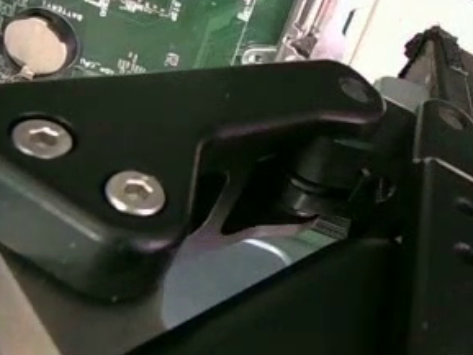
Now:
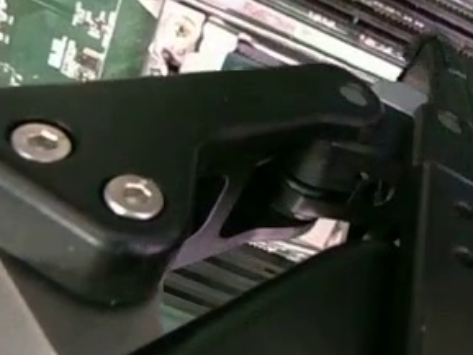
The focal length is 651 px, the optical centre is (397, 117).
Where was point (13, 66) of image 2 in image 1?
out of view
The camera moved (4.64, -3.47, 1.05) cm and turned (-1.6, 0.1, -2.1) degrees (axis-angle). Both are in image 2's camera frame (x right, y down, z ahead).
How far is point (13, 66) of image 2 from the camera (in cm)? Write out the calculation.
In image 1: out of view, so can't triangulate
Depth ≈ 19.2 cm
